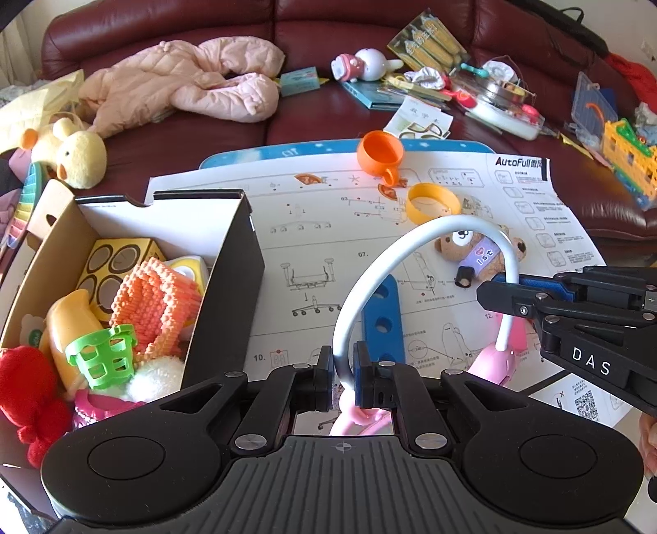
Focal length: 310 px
pixel <554, 310> range from camera:
0.12 m
pixel <315, 139> range from camera:
0.58 m
pixel <570, 285> range from camera:
0.14 m
pixel <335, 242> range from camera:
0.38 m
pixel <450, 142> range from camera:
0.56 m
pixel <561, 328> range from camera:
0.10 m
pixel <518, 245> z-depth:
0.31 m
